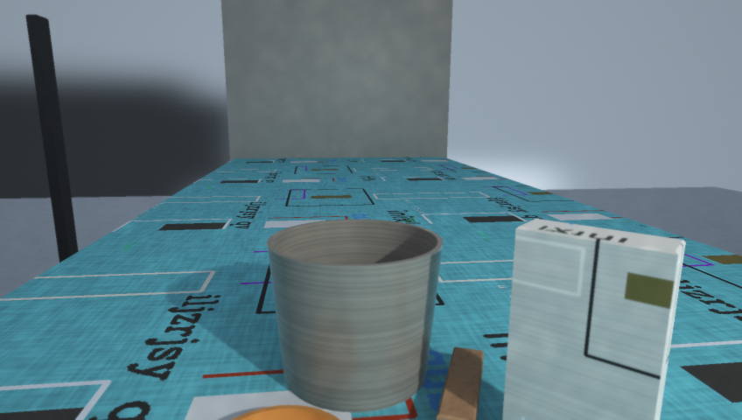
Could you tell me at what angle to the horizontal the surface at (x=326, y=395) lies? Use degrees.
approximately 85 deg
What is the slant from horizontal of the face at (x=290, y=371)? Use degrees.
approximately 85 deg
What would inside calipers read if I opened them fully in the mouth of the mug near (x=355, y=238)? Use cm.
approximately 7.8 centimeters
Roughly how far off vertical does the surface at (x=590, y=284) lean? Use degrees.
approximately 0 deg
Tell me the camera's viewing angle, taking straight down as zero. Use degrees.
approximately 78 deg
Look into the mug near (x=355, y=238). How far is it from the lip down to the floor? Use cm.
approximately 6.6 centimeters
